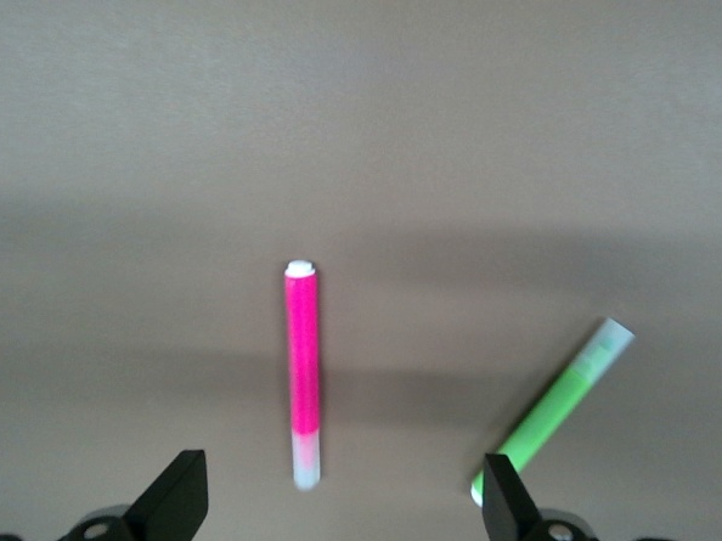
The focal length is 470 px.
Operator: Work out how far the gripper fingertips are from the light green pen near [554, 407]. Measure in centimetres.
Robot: About 14.7 centimetres.
